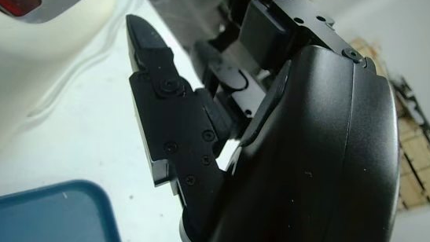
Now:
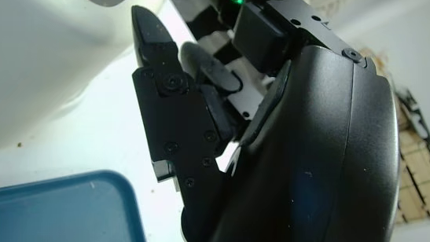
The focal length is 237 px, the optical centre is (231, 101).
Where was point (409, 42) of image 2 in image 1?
[401, 29]
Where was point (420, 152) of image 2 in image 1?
[417, 138]
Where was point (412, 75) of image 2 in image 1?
[406, 62]
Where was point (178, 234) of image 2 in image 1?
[160, 237]
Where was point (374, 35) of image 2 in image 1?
[366, 25]
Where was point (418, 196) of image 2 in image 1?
[417, 183]
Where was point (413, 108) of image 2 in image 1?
[408, 95]
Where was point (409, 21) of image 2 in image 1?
[401, 9]
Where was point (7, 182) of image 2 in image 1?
out of view
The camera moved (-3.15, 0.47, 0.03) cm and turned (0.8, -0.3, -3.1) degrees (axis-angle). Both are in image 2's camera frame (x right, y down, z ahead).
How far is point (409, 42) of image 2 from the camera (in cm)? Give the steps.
Same point in image 1: (401, 29)
Lens distortion: small
Corrected for the turn = (401, 29) rotated by (-0.8, 0.3, 3.1) degrees = (406, 42)
Parallax in x = 406 - 409 = -3 px, too small to triangulate
Estimated depth: about 279.6 cm
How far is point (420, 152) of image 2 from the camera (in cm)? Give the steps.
Same point in image 1: (417, 138)
Lens distortion: small
Corrected for the turn = (417, 138) rotated by (-0.8, 0.3, 3.1) degrees = (417, 152)
Parallax in x = 417 - 420 = -3 px, too small to triangulate
Estimated depth: about 238.3 cm
